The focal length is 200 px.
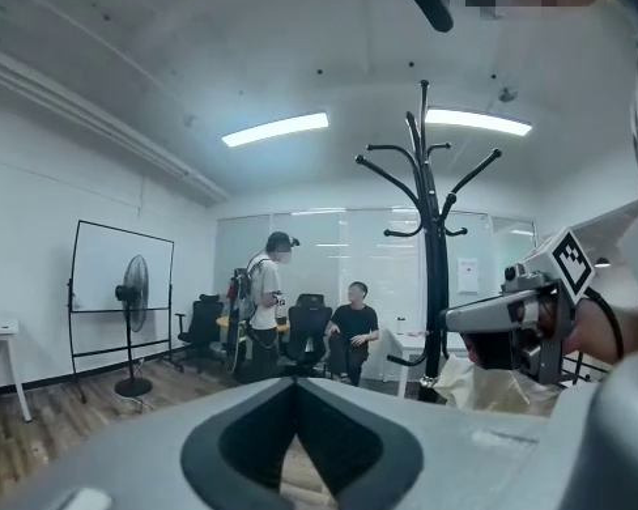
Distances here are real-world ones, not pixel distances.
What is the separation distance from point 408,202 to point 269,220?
6.876ft

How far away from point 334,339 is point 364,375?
3.331 ft

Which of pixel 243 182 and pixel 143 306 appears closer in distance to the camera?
pixel 143 306

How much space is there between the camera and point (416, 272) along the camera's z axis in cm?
255.0

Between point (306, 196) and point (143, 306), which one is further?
point (306, 196)

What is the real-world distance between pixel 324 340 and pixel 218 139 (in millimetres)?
3303

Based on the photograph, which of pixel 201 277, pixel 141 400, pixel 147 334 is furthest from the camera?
pixel 201 277

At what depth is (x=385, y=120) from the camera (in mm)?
2534

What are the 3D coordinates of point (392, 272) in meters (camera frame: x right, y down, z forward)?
(0.999, 0.224, 2.614)

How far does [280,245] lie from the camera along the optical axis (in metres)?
1.637

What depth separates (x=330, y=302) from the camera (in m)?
2.691

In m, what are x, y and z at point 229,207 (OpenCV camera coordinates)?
(-1.590, -0.899, 3.316)

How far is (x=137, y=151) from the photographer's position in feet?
5.314

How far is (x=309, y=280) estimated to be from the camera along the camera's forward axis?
2.811 m

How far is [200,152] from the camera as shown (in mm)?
2768

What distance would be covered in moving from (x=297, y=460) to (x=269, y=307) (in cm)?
116.0

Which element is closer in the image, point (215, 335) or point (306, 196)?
point (215, 335)

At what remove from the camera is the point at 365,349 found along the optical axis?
6.368ft

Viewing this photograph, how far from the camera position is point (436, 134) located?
2478 mm

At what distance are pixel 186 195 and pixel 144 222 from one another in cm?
97.2

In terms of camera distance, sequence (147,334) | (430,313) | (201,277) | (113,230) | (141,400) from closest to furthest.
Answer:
(430,313) < (141,400) < (113,230) < (147,334) < (201,277)

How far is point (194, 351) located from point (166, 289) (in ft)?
4.205

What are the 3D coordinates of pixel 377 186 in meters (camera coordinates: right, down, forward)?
(0.860, -1.013, 2.858)
